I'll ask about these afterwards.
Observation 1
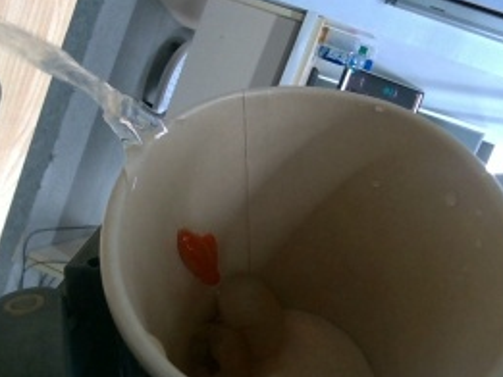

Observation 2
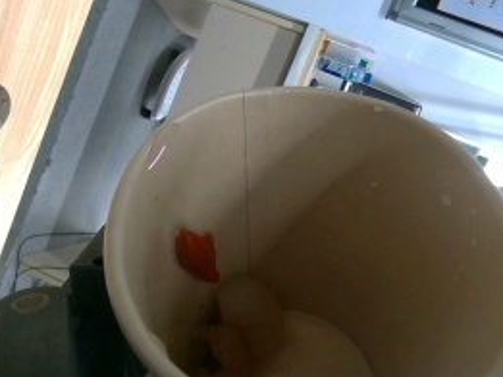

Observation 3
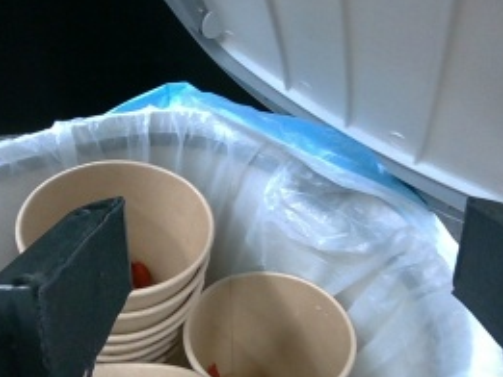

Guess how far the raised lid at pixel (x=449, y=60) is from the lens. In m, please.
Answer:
around 0.11 m
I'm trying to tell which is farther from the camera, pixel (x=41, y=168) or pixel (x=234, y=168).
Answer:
pixel (x=234, y=168)
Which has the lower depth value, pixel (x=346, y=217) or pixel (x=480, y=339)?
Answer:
pixel (x=480, y=339)
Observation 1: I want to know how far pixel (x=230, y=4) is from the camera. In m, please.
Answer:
around 1.47 m
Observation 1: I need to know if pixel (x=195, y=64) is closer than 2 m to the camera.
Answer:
yes
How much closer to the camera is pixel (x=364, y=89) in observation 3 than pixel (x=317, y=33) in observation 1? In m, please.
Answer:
1.29 m
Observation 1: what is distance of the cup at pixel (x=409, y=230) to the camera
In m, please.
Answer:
around 0.10 m
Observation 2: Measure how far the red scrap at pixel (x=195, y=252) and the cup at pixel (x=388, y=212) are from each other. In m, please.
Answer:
around 0.05 m
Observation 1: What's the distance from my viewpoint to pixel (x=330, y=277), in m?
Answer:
around 0.13 m
